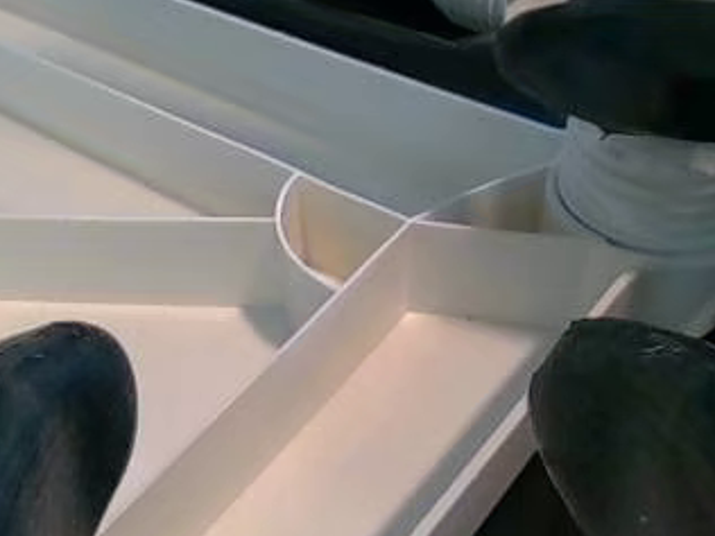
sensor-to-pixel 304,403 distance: 20 centimeters.
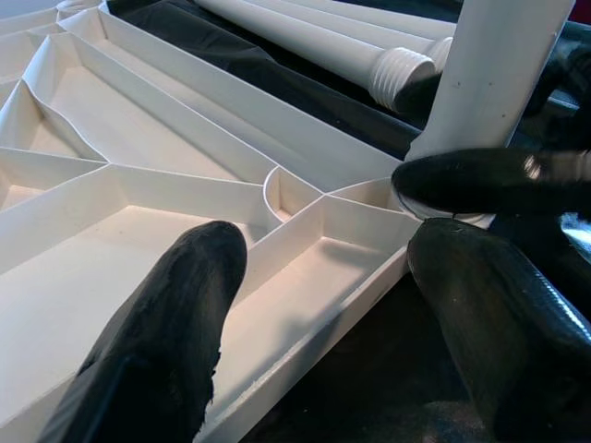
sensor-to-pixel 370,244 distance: 19 centimeters.
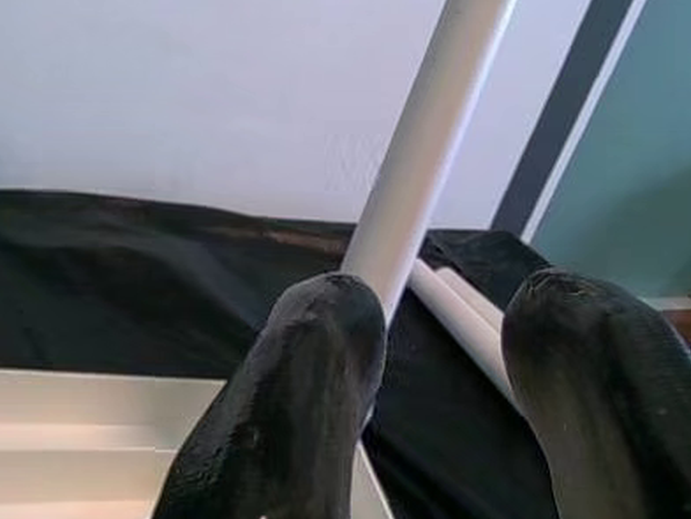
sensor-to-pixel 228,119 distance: 61 centimeters.
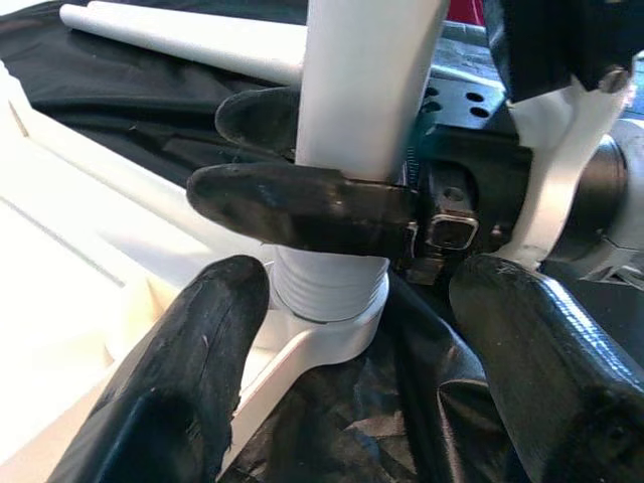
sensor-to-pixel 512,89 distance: 9 centimeters.
